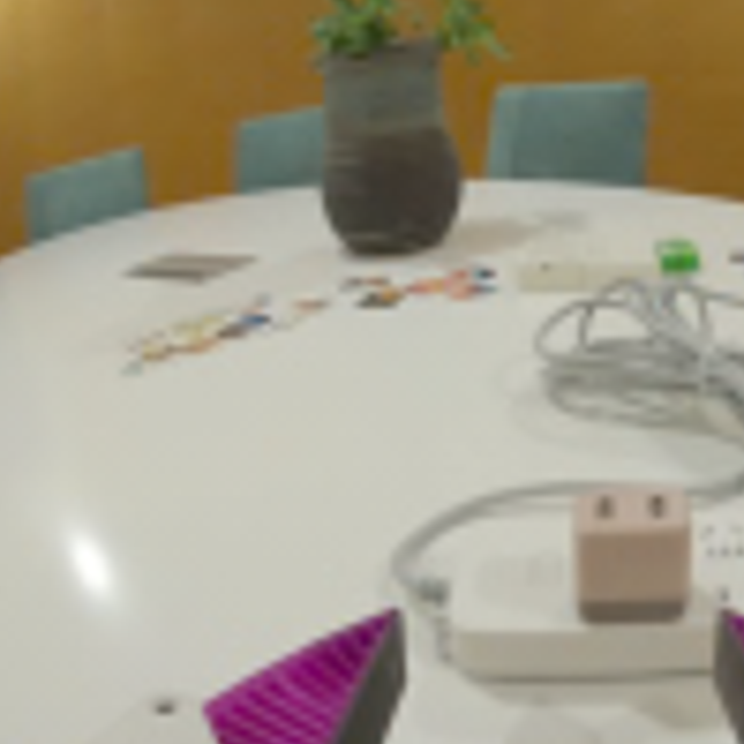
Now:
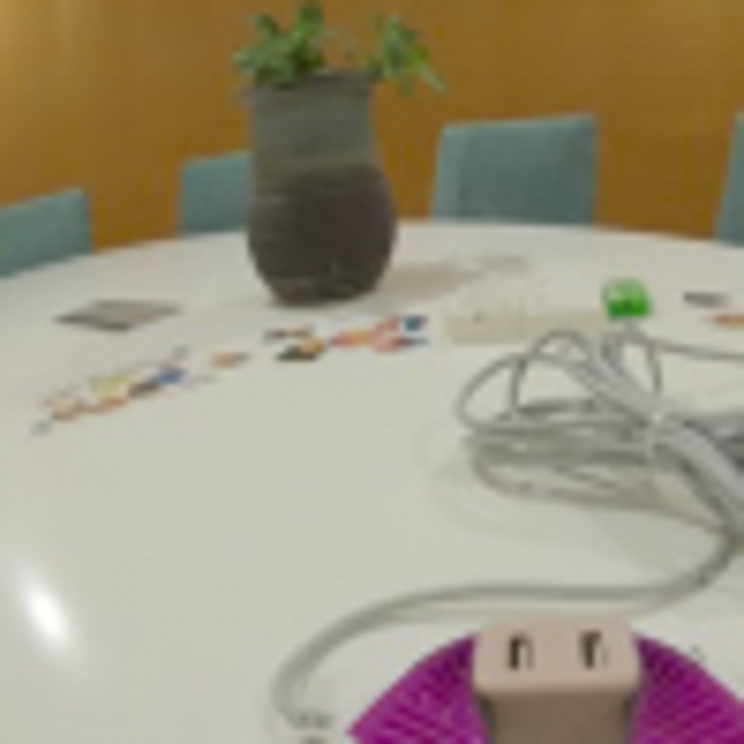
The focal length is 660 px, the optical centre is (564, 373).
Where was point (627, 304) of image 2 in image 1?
[679, 260]
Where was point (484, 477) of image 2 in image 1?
[558, 403]
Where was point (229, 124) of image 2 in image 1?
[280, 84]
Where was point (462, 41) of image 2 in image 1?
[512, 4]
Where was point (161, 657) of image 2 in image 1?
[282, 549]
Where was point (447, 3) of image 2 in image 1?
out of view
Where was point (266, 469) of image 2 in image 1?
[363, 398]
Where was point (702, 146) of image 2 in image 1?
out of view
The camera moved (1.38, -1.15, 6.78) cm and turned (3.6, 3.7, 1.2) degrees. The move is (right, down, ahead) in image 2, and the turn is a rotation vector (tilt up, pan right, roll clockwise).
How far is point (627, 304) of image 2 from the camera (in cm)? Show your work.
In image 1: (679, 260)
Lens distortion: small
Corrected for the turn = (679, 260) rotated by (-3.6, -3.7, -1.2) degrees = (633, 301)
Disparity in x = 633 - 627 = 6 px, too small to triangulate
Estimated depth ~ 66.0 cm
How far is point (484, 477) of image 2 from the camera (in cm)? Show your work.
In image 1: (558, 403)
Lens distortion: small
Corrected for the turn = (558, 403) rotated by (-3.6, -3.7, -1.2) degrees = (516, 445)
Disparity in x = 516 - 484 = 32 px
Pixels from centre = 516 - 564 = -48 px
Depth = (focal length * move right - pixels from centre * move ahead) / disparity = (660 * 1.38 - (-48) * 6.78) / 32 = (910.8 - (-325.44)) / 32 = 1236.24 / 32 = 38.6 cm
